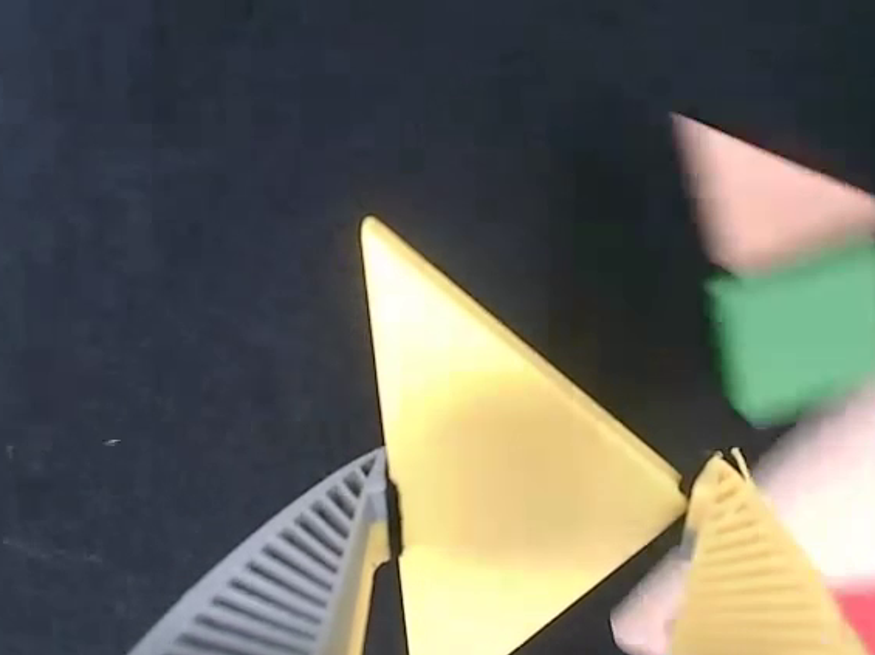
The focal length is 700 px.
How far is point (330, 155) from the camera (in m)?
0.15
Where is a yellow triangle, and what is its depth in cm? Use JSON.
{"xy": [490, 437], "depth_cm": 12.0}
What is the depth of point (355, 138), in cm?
14.9
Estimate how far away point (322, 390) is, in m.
0.18
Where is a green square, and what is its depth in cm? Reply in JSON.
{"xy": [806, 332], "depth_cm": 15.9}
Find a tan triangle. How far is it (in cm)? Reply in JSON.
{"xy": [768, 209], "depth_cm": 15.5}
